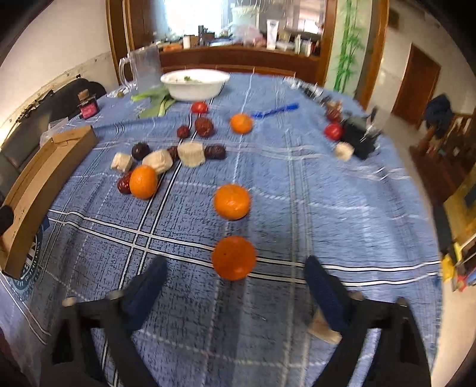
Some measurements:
Query: The orange at column 233, row 257 won't move. To reach it, does the white bowl at column 204, row 85 go up or down in the image?
(a) up
(b) down
Result: (b)
Query: Judging by depth from the camera, is the orange at column 233, row 257 closer or farther than the white bowl at column 204, row 85?
(a) closer
(b) farther
Result: (a)
Query: So the gripper opens to 0.8 inches. Is the orange at column 233, row 257 narrow enough for it?
(a) Yes
(b) No
Result: (b)
